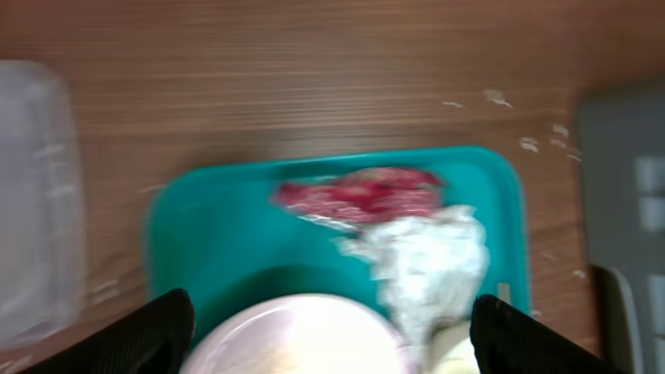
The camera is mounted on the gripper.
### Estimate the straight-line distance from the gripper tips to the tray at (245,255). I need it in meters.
My estimate: 0.183 m.

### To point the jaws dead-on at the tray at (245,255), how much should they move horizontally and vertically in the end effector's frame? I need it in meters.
It's 0.068 m left and 0.091 m down.

